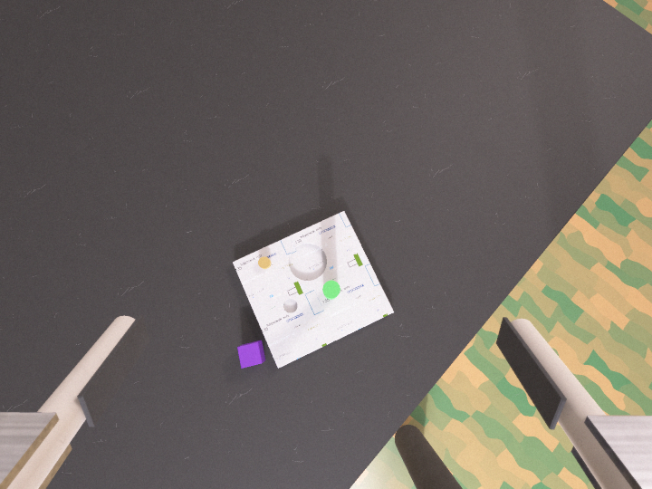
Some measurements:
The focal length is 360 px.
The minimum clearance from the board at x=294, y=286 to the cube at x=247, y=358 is 0.2 inches.
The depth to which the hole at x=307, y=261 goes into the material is 0.2 inches.
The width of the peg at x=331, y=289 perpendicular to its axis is 0.6 inches.
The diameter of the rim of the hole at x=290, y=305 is 0.6 inches.
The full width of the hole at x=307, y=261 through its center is 1.6 inches.
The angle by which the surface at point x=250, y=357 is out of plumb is 90 deg.
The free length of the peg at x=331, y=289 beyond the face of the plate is 2.5 inches.
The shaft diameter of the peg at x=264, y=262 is 0.5 inches.
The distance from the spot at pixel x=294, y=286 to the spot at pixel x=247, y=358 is 3.3 inches.
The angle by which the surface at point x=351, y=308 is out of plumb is 90 deg.
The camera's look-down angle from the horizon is 80 deg.
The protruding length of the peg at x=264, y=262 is 0.3 inches.
